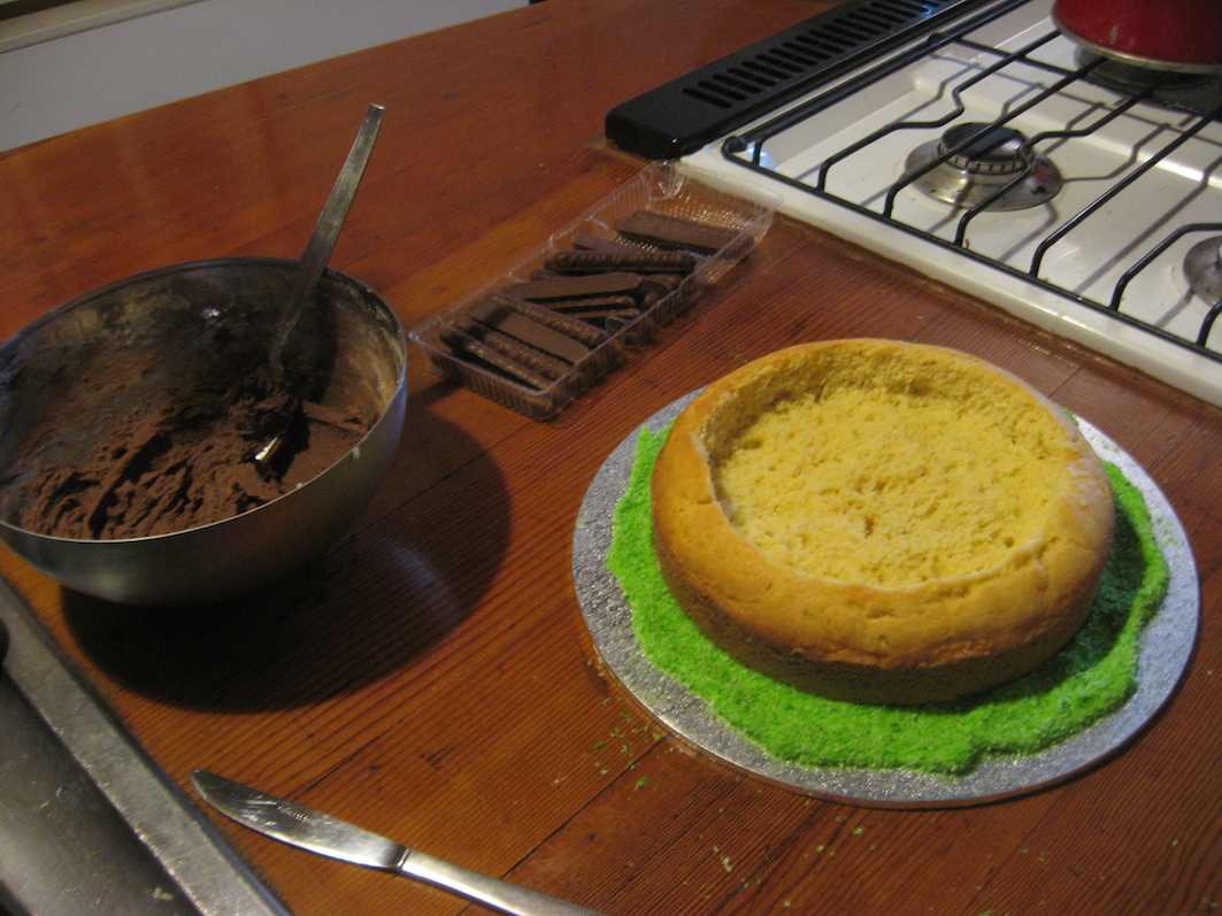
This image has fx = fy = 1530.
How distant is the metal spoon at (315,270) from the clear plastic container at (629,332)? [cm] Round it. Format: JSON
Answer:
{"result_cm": 19}
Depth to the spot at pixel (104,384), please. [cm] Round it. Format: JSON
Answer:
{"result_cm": 77}
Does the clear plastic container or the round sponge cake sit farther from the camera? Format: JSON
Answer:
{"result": "clear plastic container"}
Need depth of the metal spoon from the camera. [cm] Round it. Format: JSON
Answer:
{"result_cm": 76}
